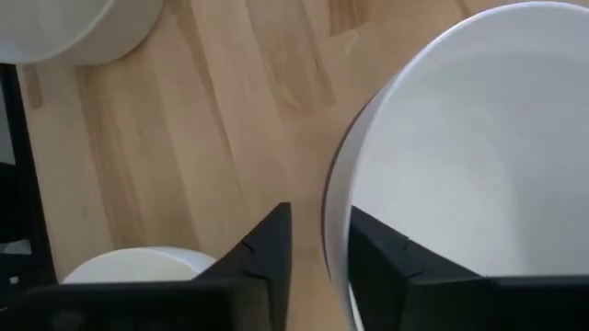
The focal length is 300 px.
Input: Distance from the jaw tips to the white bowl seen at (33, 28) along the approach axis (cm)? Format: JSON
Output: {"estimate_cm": 21.5}
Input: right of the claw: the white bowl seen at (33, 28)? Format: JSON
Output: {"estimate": false}
